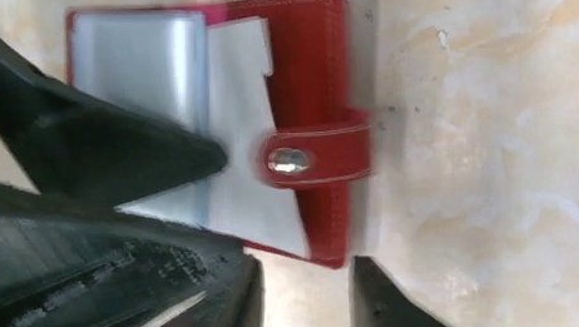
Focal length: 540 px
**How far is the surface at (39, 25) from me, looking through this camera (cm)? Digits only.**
29.5

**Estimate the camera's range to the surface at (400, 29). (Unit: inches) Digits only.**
8.0

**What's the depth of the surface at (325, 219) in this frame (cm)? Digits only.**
21.1

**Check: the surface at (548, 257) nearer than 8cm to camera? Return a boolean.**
False

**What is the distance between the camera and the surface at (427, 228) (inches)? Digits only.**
8.0

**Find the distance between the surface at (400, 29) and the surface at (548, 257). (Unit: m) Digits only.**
0.099

